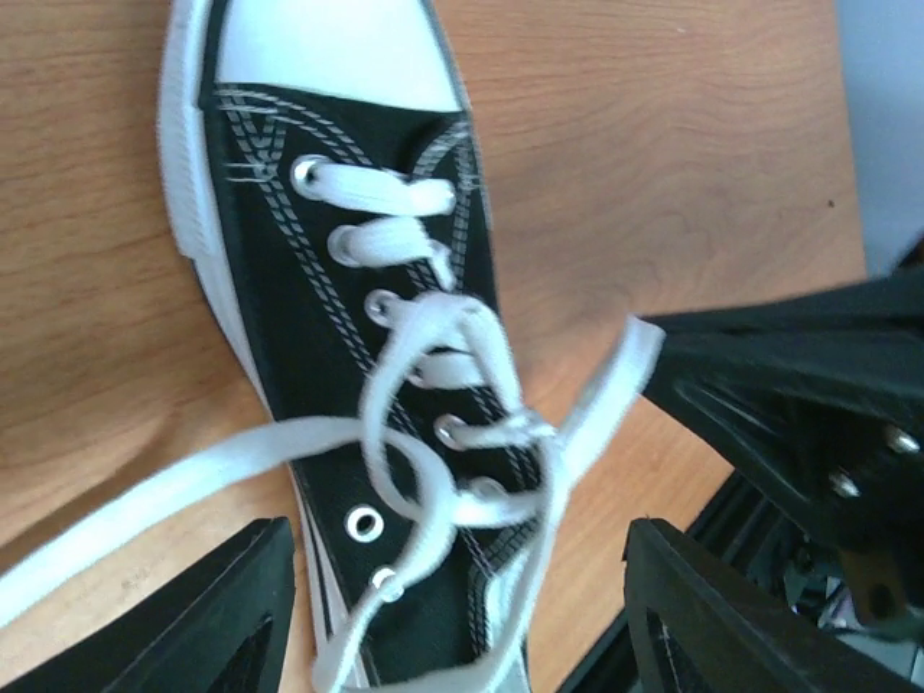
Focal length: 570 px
(1) How far does the shoe near (325, 184) sit from the gripper fingertips? Answer in centimeters.
Solution: About 8.2 cm straight-line.
(2) The gripper needs to line up with the white toe cap near (373, 51); what side-to-side move does that take? Answer in centimeters.
Solution: 2.1 cm left, approximately.
(3) how far forward along the gripper's axis is the white toe cap near (373, 51) relative to the finger tips
Answer in centimeters.
Solution: The white toe cap near (373, 51): 8.1 cm.
(4) Up or down, and how much, to bring the fingers in line with the white toe cap near (373, 51) in the wrist camera picture? Answer in centimeters.
Solution: Moving 8.0 cm up aligns it.
